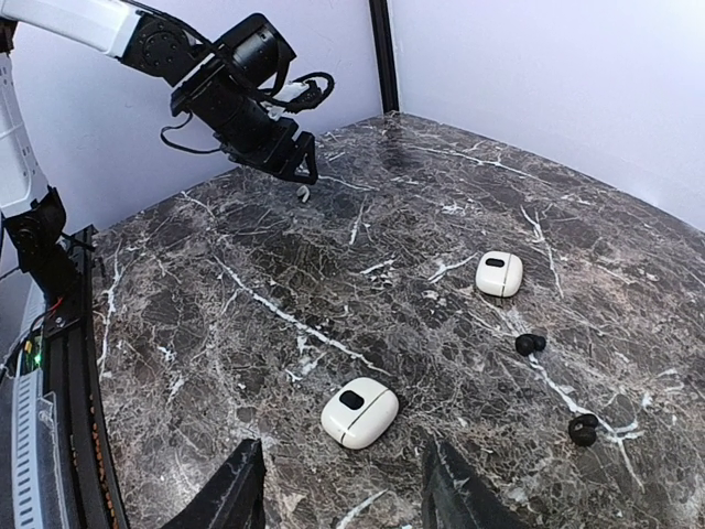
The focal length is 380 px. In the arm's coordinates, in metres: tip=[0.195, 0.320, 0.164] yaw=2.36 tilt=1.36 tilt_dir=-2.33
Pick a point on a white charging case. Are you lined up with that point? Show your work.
White charging case: pixel (364, 408)
Going straight down, the gripper lands: below the picture
Error right in the picture ≈ -0.002 m
Error up in the picture ≈ 0.093 m
Picture right, in the arm's axes = (cos(yaw), sin(yaw)) = (cos(2.36), sin(2.36)) = (-0.710, 0.704)
Picture up, in the arm's axes = (-sin(yaw), cos(yaw)) = (-0.704, -0.710)
Move = error right · picture right + error up · picture up = -0.002 · (-0.710, 0.704) + 0.093 · (-0.704, -0.710) = (-0.064, -0.067) m
Goal = tip + move = (0.195, 0.320) + (-0.064, -0.067) = (0.131, 0.253) m
Length of the move = √((-0.064)² + (-0.067)²) = 0.093 m
Lined up (within 0.02 m)? 0.093 ≥ 0.02, so no
